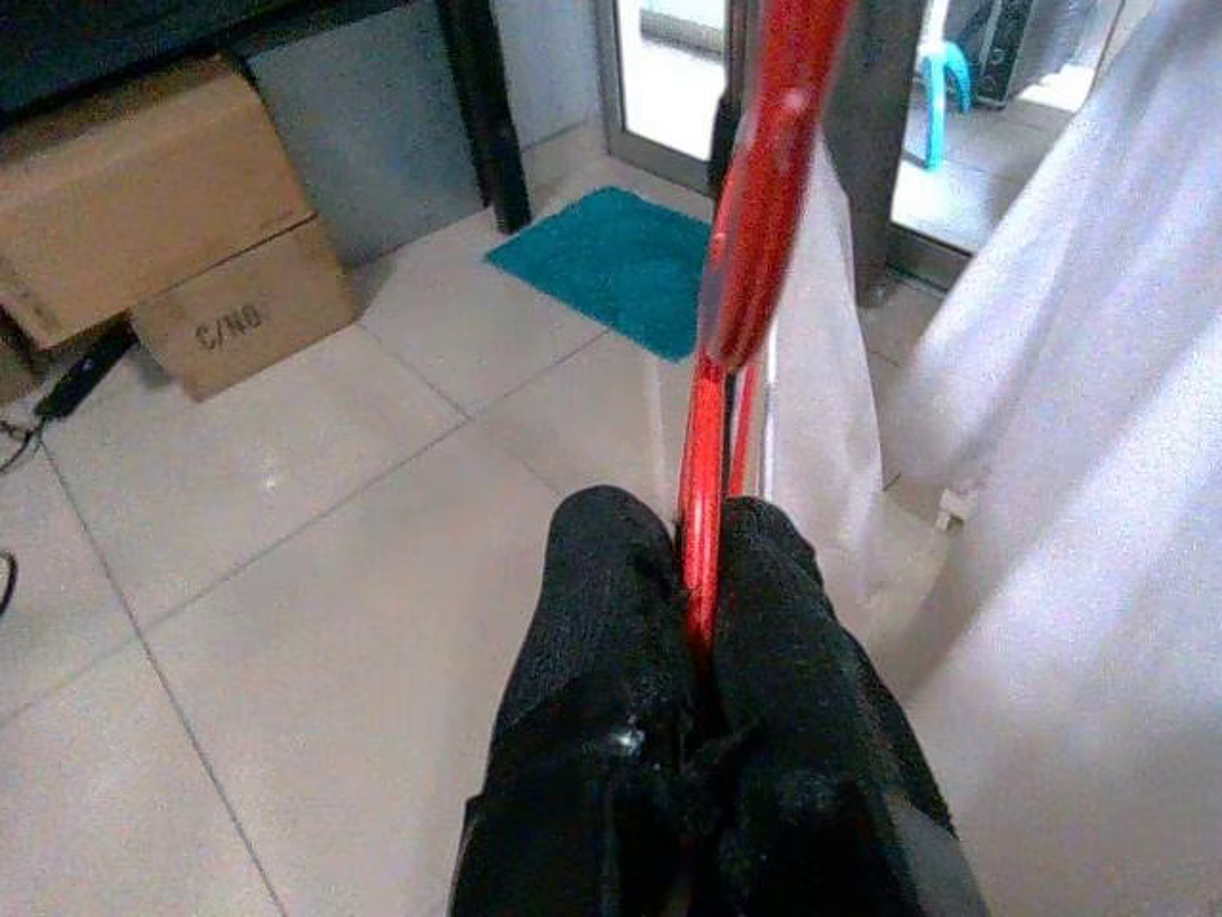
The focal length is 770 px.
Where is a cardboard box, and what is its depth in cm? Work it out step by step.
Pixel: (226, 333)
Opposite edges: (222, 263), (272, 364)
Apparent span = sqrt((272 - 222)^2 + (364 - 263)^2) = 113 px
Real span ≈ 18.7 cm
Depth = focal length * real span / apparent span = 770 * 18.7 / 113 = 127.4 cm
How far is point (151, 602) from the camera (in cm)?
101.8
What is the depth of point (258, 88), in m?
1.192
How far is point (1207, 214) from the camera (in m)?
0.231
